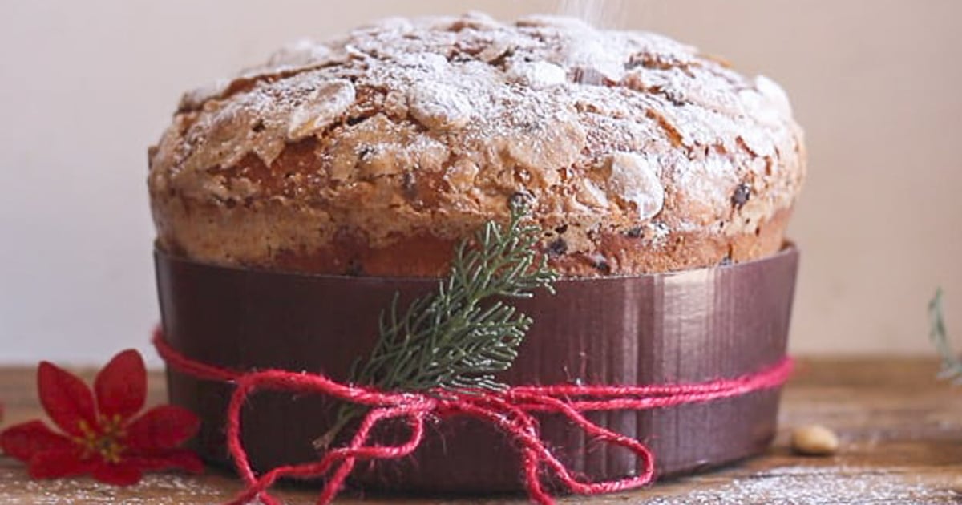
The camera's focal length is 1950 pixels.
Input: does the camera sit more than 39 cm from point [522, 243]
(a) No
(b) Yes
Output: b
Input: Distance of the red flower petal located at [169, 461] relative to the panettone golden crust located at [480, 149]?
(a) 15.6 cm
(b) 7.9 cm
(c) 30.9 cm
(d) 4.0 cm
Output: a
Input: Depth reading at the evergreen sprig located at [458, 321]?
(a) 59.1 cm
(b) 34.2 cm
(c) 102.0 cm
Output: a
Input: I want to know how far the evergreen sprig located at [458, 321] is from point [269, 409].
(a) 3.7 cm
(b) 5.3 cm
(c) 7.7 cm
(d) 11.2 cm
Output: c
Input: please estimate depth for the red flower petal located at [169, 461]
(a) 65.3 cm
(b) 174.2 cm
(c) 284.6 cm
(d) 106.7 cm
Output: a
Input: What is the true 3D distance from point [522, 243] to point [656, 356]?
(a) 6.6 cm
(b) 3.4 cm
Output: a
